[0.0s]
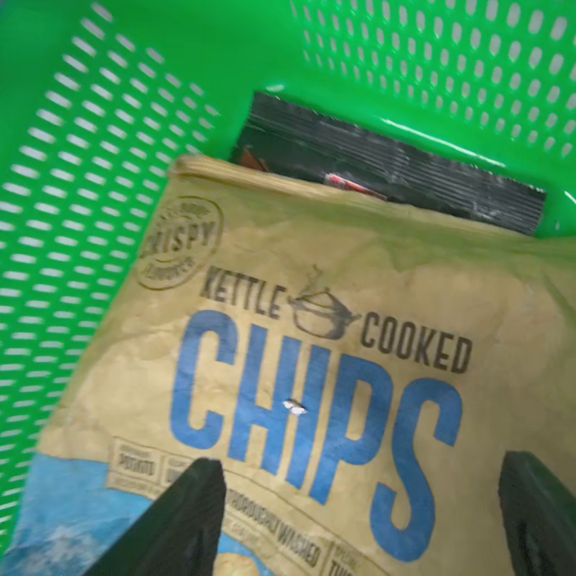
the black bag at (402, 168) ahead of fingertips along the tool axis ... 5.0 inches.
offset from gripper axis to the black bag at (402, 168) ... 1.1 inches to the right, 1.5 inches up.
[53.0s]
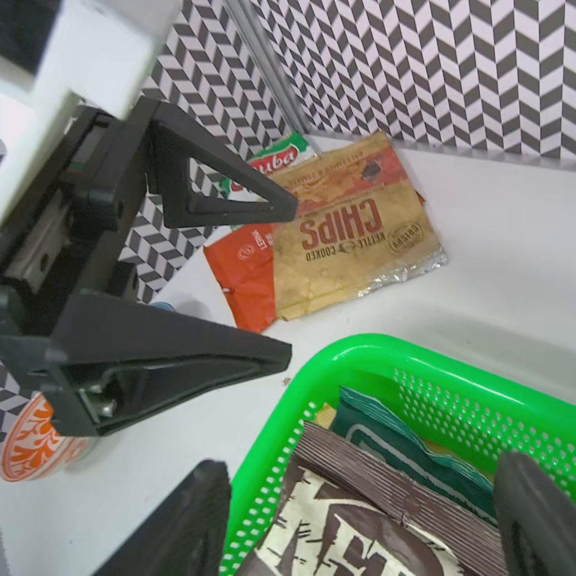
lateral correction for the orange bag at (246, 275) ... Left.
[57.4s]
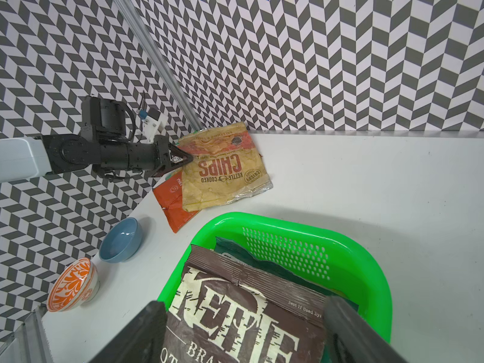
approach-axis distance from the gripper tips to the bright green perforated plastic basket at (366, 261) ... 4.0 inches.
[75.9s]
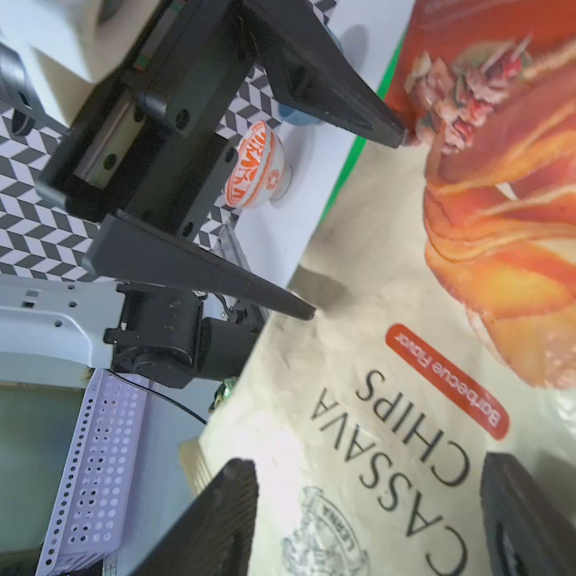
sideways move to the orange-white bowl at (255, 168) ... 4.1 inches to the left.
